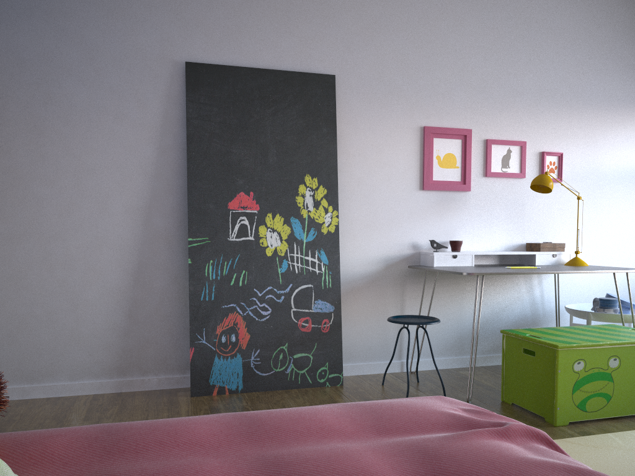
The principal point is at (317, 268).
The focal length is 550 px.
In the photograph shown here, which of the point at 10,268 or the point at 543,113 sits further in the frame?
the point at 543,113

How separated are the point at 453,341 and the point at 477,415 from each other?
248cm

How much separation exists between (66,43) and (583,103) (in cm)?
363

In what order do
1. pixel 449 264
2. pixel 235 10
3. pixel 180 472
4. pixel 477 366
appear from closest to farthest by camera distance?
pixel 180 472, pixel 235 10, pixel 449 264, pixel 477 366

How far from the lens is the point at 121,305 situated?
3335mm

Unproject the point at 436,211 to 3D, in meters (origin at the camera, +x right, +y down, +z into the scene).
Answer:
(0.84, -0.40, 3.89)

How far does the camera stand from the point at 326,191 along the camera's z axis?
11.6 ft

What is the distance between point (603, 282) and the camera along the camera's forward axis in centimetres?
434

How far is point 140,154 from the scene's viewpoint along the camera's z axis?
332 centimetres

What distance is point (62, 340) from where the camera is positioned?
3253mm

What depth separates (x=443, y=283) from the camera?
3940mm

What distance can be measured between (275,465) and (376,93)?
10.0 feet

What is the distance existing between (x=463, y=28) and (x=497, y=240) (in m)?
1.53

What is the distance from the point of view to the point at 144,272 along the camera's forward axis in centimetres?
336

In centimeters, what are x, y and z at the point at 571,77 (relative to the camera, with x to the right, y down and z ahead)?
(192, -144, 415)

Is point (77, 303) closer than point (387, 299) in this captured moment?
Yes

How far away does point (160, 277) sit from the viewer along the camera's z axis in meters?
3.39

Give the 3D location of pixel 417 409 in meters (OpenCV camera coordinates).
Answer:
(0.28, 0.40, 1.54)

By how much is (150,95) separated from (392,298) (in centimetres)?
205

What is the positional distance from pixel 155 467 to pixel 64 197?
2506 millimetres

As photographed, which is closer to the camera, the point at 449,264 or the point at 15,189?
the point at 15,189

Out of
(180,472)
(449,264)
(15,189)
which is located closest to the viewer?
(180,472)

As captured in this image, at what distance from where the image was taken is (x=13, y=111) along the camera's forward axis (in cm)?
311
